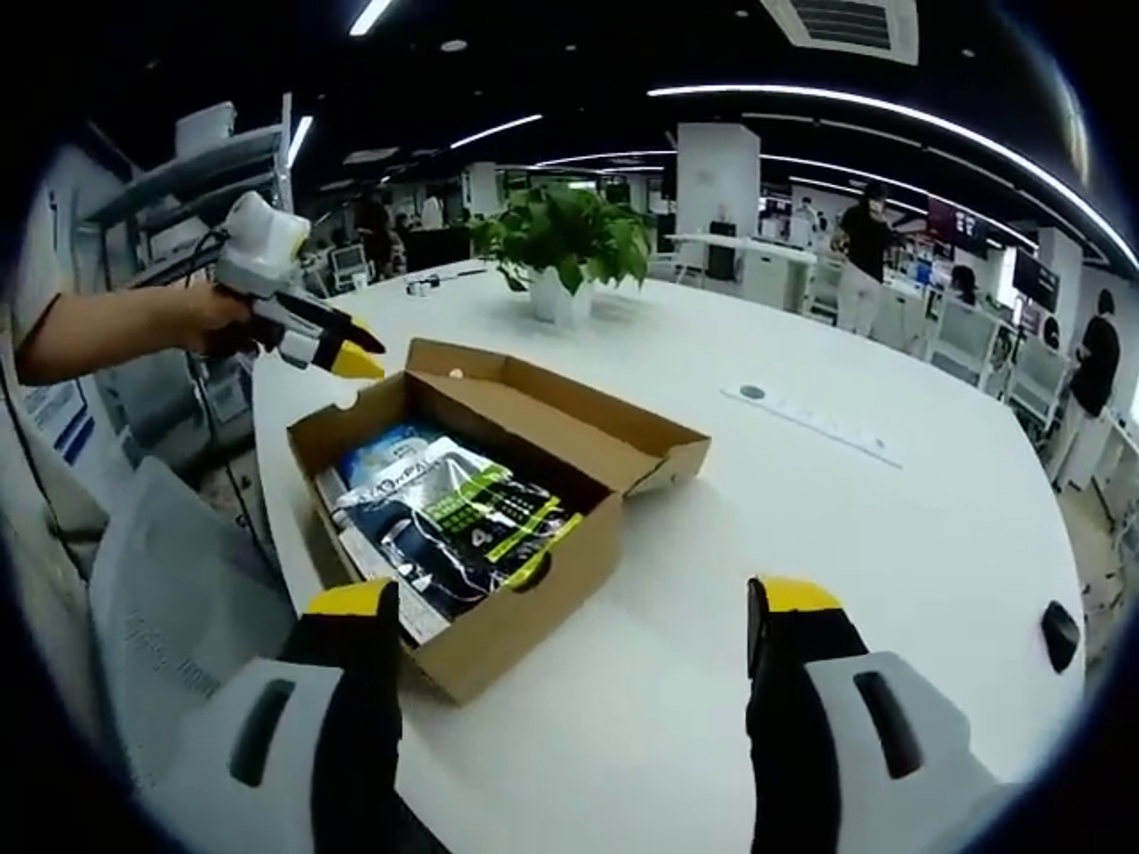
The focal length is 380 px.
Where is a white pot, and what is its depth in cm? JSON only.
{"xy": [557, 305], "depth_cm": 76.2}
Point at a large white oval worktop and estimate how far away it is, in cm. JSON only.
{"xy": [855, 570], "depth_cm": 24.2}
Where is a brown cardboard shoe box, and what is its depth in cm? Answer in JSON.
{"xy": [516, 516], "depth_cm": 24.6}
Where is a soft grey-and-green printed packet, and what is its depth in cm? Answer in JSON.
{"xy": [454, 516], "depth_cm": 24.3}
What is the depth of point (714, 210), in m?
4.656
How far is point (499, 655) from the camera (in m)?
0.186
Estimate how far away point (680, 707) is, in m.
0.178
